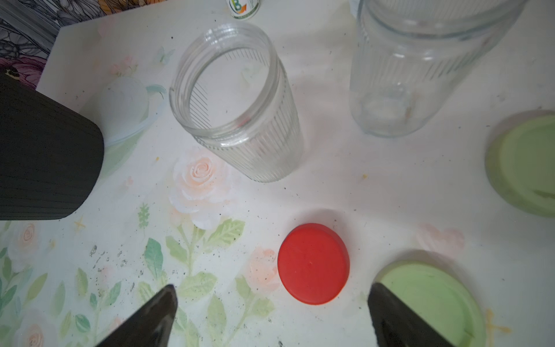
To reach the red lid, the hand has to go right.
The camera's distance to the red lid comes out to 18.5 cm.
